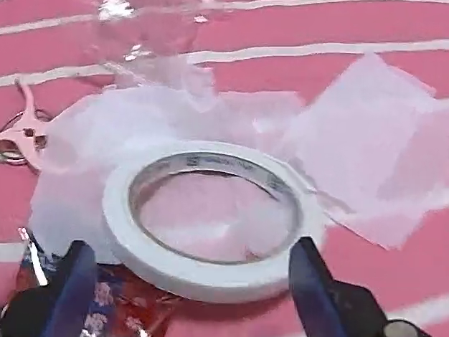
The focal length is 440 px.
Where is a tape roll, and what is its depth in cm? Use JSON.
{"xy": [212, 282], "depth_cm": 17.4}
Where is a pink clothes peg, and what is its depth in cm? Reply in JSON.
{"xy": [21, 139], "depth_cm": 24.9}
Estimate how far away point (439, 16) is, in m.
0.334
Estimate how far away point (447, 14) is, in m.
0.336
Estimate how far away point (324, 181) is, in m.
0.228
